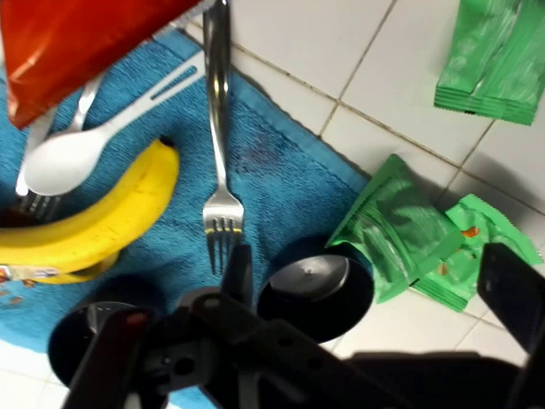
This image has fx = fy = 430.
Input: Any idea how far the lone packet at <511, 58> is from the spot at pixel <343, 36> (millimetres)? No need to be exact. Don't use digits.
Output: One hundred five millimetres
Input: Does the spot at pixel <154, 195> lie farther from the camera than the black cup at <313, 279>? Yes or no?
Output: No
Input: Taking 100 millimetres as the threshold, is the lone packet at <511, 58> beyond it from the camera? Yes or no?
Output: Yes
